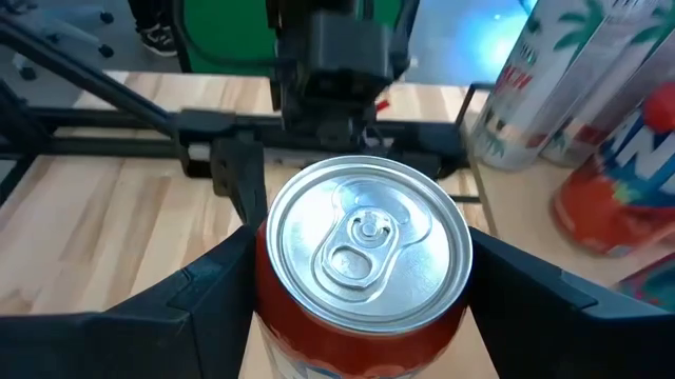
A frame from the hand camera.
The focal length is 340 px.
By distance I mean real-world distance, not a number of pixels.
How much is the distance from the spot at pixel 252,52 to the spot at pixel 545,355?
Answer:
1417 millimetres
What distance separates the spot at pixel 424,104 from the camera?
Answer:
561 millimetres
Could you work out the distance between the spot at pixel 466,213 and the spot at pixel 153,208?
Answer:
391 millimetres
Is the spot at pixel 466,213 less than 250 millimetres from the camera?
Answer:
No
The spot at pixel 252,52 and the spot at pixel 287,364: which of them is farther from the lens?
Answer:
The spot at pixel 252,52
